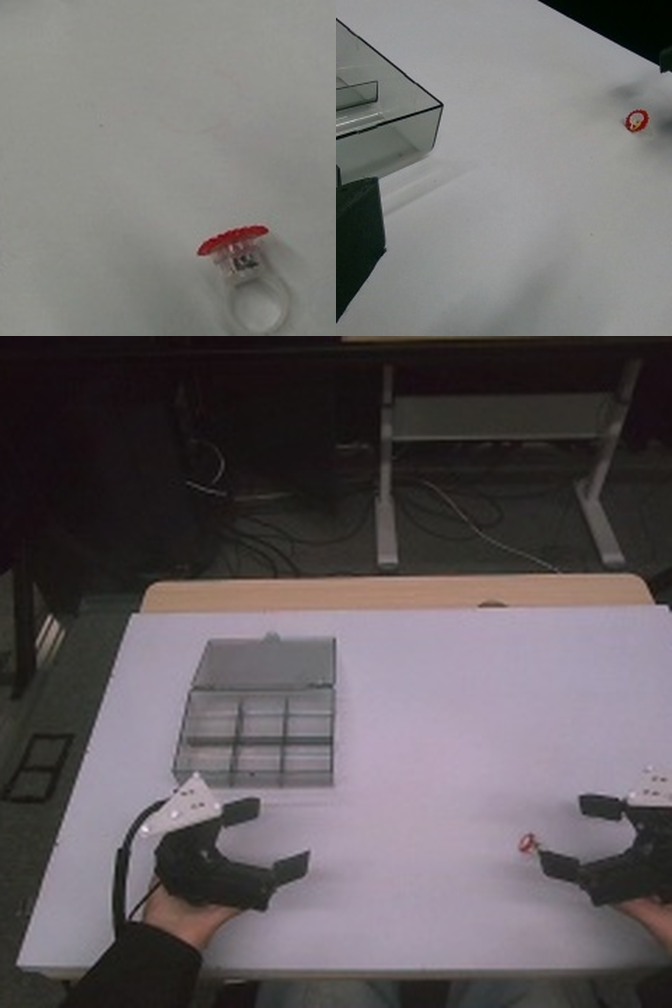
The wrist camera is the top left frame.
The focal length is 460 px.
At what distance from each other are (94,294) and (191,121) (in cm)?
8.3

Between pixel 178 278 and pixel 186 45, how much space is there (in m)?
0.124

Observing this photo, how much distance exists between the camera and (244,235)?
14.7cm

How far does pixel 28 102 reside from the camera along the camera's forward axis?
0.238 meters

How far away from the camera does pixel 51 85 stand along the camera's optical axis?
24.1 centimetres

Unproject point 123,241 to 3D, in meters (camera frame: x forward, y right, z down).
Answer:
(0.175, -0.017, 0.028)

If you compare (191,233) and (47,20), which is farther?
(47,20)

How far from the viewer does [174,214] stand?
0.580ft

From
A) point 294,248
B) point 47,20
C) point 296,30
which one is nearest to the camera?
point 294,248

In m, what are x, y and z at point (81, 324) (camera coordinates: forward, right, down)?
(0.161, -0.030, 0.054)

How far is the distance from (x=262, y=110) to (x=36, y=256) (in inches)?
4.34

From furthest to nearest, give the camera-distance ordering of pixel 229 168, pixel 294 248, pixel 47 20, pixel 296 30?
pixel 47 20, pixel 296 30, pixel 229 168, pixel 294 248

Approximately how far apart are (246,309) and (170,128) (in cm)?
8.6

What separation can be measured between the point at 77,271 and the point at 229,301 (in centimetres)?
5.8

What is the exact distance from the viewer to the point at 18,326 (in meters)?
0.166

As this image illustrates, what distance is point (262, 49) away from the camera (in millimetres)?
218

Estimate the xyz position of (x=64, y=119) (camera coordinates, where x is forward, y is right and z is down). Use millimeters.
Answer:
(223, -50, -24)

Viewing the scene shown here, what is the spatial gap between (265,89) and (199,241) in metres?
0.077

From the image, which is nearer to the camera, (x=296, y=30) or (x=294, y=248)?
(x=294, y=248)

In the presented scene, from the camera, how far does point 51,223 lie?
0.620 ft

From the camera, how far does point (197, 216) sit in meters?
0.174

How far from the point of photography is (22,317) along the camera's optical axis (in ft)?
0.550

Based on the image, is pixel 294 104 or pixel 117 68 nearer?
pixel 294 104
